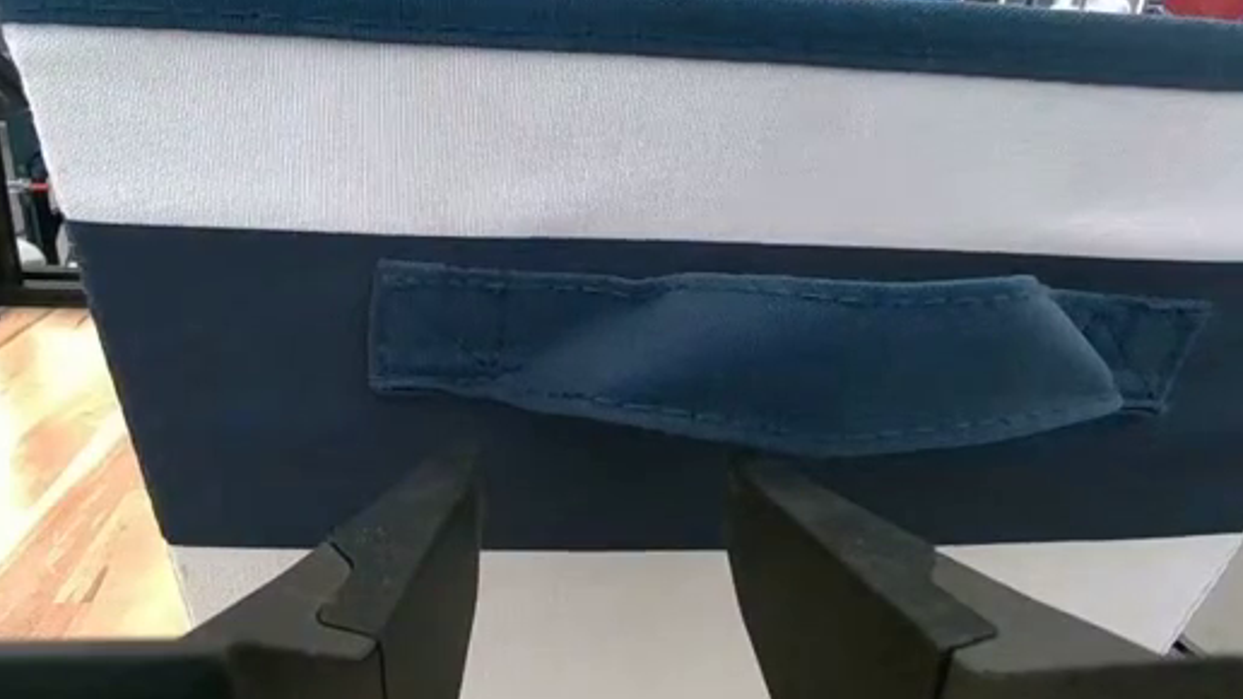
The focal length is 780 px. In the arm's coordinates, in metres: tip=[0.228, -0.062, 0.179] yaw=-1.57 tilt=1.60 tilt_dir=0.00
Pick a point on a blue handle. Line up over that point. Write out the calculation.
Blue handle: pixel (784, 357)
Where the gripper would land: (607, 477)
Error right in the image ≈ 0.024 m
Error up in the image ≈ 0.004 m
Image right, in the arm's axes = (cos(yaw), sin(yaw)) = (cos(-1.57), sin(-1.57)) = (0.001, -1.000)
Image up, in the arm's axes = (-sin(yaw), cos(yaw)) = (1.000, 0.001)
Move = error right · image right + error up · image up = 0.024 · (0.001, -1.000) + 0.004 · (1.000, 0.001) = (0.004, -0.024) m
Goal = tip + move = (0.228, -0.062) + (0.004, -0.024) = (0.232, -0.086) m
Length of the move = √(0.004² + (-0.024)²) = 0.024 m
Lined up before the move (within 0.02 m)? 0.024 ≥ 0.02, so no
